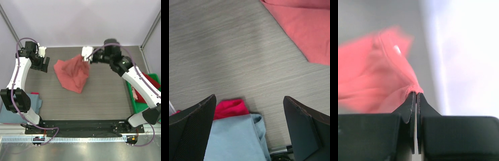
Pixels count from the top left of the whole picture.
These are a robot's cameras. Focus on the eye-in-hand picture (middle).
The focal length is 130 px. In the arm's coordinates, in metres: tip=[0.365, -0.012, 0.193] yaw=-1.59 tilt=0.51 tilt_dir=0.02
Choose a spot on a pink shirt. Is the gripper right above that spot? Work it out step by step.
Pink shirt: pixel (321, 30)
Spot straight below the gripper: (253, 62)
Offset right in the image ≈ 0.146 m
Offset up in the image ≈ 0.074 m
Image right, in the arm's axes = (cos(yaw), sin(yaw)) = (cos(-1.59), sin(-1.59)) = (-0.019, -1.000)
Image up, in the arm's axes = (-sin(yaw), cos(yaw)) = (1.000, -0.019)
Move = offset right × image right + offset up × image up = 0.146 × (-0.019, -1.000) + 0.074 × (1.000, -0.019) = (0.071, -0.147) m
New position = tip + move = (0.365, -0.012) + (0.071, -0.147) = (0.436, -0.159) m
Length of the move = √(0.071² + (-0.147)²) = 0.163 m
Lined up (within 0.02 m)? 0.163 ≥ 0.02, so no
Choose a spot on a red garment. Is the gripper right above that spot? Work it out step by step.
Red garment: pixel (230, 108)
Spot straight below the gripper: (253, 62)
Offset right in the image ≈ -0.060 m
Offset up in the image ≈ -0.118 m
Image right, in the arm's axes = (cos(yaw), sin(yaw)) = (cos(-1.59), sin(-1.59)) = (-0.019, -1.000)
Image up, in the arm's axes = (-sin(yaw), cos(yaw)) = (1.000, -0.019)
Move = offset right × image right + offset up × image up = -0.060 × (-0.019, -1.000) + (-0.118) × (1.000, -0.019) = (-0.117, 0.062) m
New position = tip + move = (0.365, -0.012) + (-0.117, 0.062) = (0.248, 0.050) m
Length of the move = √((-0.117)² + 0.062²) = 0.132 m
Lined up (within 0.02 m)? 0.132 ≥ 0.02, so no
